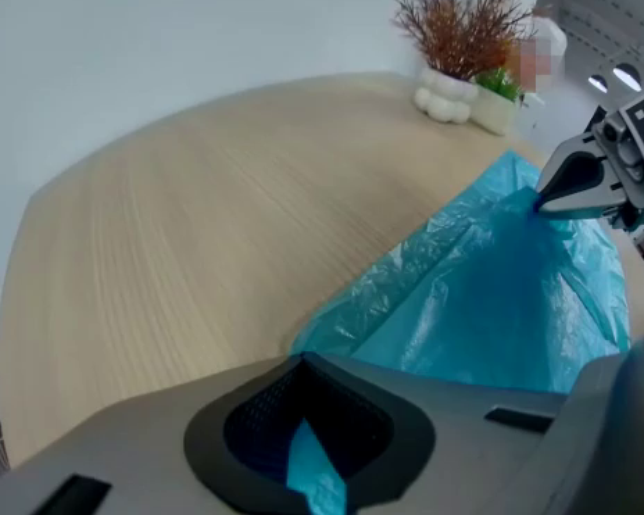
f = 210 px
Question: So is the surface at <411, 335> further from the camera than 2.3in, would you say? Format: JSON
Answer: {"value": true}

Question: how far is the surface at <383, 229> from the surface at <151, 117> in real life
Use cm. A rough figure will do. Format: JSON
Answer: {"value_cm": 43}

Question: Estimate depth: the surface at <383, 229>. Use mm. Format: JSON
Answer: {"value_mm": 186}

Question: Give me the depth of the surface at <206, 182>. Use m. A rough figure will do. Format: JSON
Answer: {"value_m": 0.22}

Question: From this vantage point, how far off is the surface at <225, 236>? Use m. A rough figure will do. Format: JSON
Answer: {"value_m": 0.18}

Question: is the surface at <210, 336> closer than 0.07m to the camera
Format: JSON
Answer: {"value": false}

